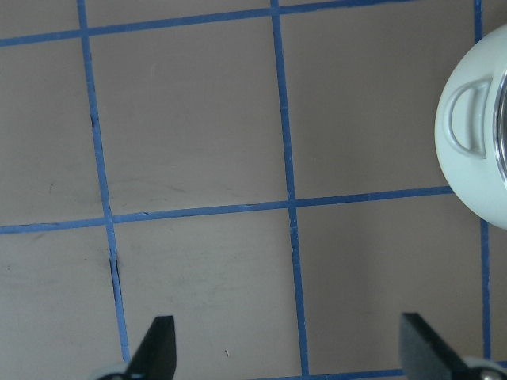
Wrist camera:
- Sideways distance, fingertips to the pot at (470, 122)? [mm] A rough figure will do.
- 190 mm to the right.
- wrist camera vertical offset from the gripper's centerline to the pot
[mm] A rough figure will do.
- 103 mm up.
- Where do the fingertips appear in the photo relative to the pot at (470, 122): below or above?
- Below.
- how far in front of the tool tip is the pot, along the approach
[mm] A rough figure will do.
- Around 195 mm.
